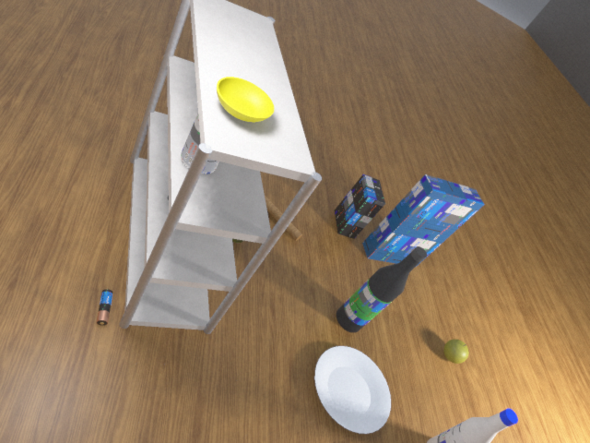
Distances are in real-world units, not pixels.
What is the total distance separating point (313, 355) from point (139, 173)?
620 millimetres

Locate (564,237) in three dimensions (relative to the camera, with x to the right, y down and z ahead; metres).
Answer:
(1.253, 0.075, 2.194)

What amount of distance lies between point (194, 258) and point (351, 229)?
2.079ft

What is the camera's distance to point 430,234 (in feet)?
4.520

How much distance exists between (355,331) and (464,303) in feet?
1.612

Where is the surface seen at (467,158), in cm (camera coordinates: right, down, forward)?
(82.7, -30.2, 225.8)

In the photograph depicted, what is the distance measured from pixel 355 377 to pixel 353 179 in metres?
0.760

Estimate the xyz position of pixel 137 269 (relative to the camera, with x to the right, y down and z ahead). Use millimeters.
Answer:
(-335, 101, 1007)

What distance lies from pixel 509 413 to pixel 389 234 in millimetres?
553

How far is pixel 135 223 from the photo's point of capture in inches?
42.54

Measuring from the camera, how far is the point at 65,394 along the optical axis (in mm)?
805

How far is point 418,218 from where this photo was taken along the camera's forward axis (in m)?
1.304

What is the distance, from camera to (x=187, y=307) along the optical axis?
1.004 m

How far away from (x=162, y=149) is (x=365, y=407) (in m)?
0.735

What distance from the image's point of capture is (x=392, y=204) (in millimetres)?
1678

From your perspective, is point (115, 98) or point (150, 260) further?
point (115, 98)

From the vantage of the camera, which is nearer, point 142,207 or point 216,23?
point 216,23

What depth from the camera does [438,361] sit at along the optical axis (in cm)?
127.9

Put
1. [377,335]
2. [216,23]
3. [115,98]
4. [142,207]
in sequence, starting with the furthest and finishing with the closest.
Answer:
[115,98], [377,335], [142,207], [216,23]

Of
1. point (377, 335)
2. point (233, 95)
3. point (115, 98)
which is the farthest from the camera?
point (115, 98)

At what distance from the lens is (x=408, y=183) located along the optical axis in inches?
72.17

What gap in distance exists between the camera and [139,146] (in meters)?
1.180
